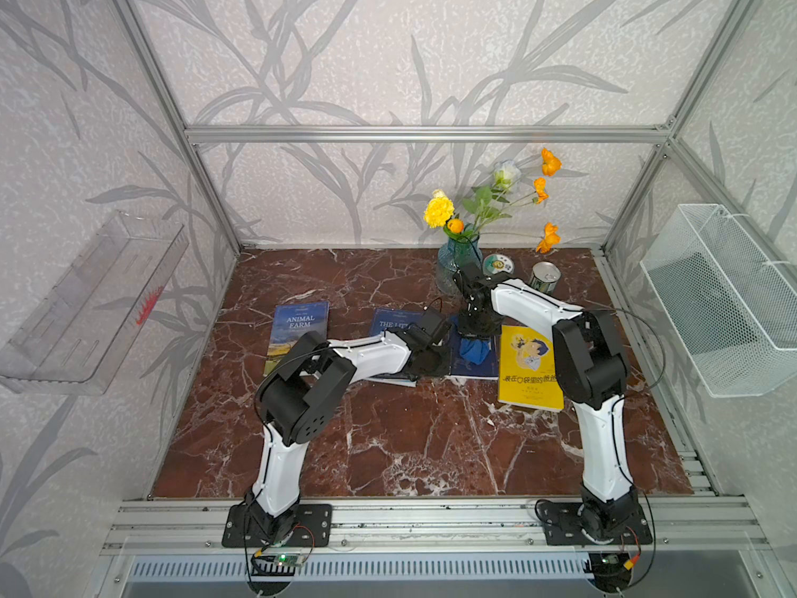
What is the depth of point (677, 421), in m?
0.935
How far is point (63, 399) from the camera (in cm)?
65.5
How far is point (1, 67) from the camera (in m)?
0.550
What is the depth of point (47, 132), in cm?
62.3
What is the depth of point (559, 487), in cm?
80.2
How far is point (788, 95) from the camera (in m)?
0.696
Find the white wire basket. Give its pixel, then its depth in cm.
(756, 344), 61.2 cm
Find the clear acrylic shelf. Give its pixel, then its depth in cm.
(79, 334), 68.6 cm
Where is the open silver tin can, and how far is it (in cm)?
(545, 272), 109.4 cm
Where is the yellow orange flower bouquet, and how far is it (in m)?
(484, 203), 0.946 m
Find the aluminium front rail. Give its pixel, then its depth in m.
(701, 524), 0.771 m
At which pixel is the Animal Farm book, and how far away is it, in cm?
(295, 319), 104.9 cm
